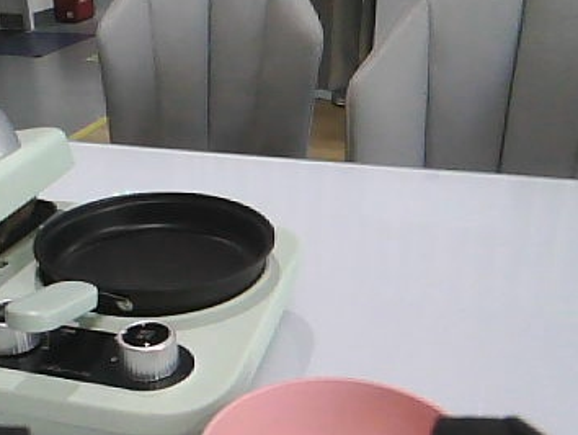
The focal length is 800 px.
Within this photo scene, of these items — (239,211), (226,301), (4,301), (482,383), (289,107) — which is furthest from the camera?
(289,107)

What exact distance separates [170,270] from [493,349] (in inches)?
9.06

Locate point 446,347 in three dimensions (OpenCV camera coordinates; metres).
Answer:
(0.109, 0.091, 0.570)

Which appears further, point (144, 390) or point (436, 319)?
point (436, 319)

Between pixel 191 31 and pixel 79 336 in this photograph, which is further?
pixel 191 31

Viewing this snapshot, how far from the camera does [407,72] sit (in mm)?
1311

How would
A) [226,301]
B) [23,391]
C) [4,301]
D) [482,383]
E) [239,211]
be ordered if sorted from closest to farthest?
[23,391]
[4,301]
[226,301]
[482,383]
[239,211]

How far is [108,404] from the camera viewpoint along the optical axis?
39.4cm

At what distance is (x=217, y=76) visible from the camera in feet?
6.023

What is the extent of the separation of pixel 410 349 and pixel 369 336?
0.031 m

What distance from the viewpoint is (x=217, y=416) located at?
38.4cm

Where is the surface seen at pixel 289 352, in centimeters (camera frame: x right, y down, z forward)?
(0.1, 9.3, 55.5)

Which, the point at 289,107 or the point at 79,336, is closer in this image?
the point at 79,336

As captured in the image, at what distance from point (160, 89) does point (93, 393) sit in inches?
58.17

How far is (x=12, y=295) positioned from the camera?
0.497 meters

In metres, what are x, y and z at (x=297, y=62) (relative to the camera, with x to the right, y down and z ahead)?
(0.017, -0.323, 1.720)

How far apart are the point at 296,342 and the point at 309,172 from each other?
36.4 centimetres

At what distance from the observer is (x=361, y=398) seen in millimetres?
416

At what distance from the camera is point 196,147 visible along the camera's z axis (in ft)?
6.169

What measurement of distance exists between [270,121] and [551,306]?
48.62 inches

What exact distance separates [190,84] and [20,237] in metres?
1.288

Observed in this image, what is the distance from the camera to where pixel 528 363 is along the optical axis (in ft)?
1.825

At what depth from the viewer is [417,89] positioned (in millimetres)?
1321
